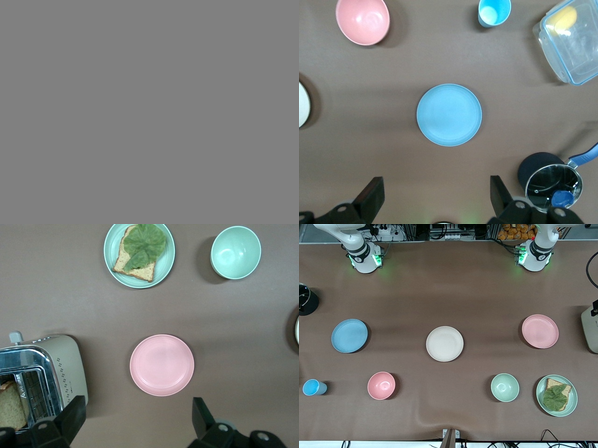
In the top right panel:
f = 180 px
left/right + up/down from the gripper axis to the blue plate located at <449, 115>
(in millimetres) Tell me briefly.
Approximately 13 millimetres to the right and 3 millimetres up.

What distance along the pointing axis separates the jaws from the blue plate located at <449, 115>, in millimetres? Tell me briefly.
Around 414 millimetres forward.

